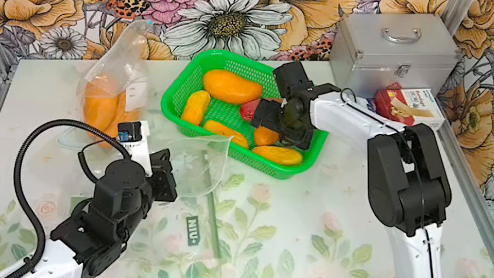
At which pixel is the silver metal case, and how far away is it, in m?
(416, 51), 1.077 m
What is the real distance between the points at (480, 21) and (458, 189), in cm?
39.6
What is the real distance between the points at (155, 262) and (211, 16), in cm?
61.7
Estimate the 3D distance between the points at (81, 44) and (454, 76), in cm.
99.0
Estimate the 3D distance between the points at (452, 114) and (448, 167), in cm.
19.5
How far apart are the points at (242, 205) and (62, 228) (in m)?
0.467
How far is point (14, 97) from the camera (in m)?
1.191
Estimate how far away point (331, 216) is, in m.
0.958
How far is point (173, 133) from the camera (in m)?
1.087
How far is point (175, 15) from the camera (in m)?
1.147
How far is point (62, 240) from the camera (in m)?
0.589
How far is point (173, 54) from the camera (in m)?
1.262
